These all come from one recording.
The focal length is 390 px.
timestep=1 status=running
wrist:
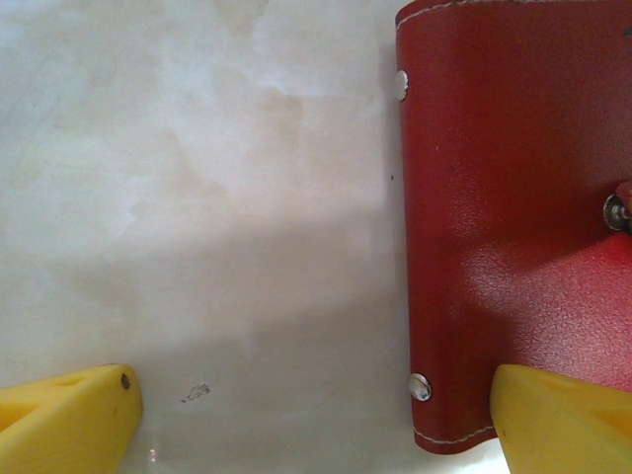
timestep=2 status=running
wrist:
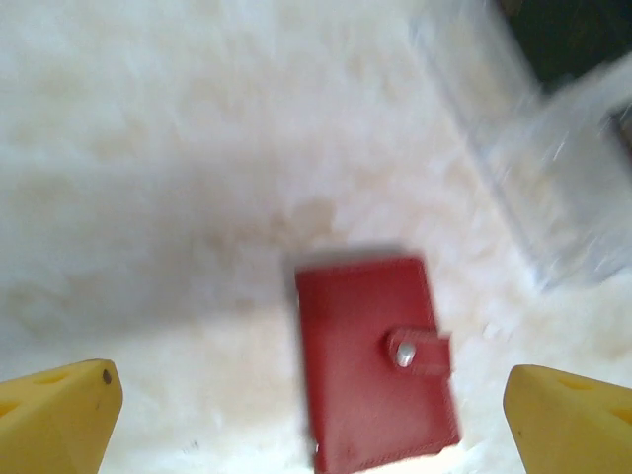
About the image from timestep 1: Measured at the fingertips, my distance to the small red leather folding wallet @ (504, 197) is 62 millimeters.
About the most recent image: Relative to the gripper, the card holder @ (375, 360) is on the right.
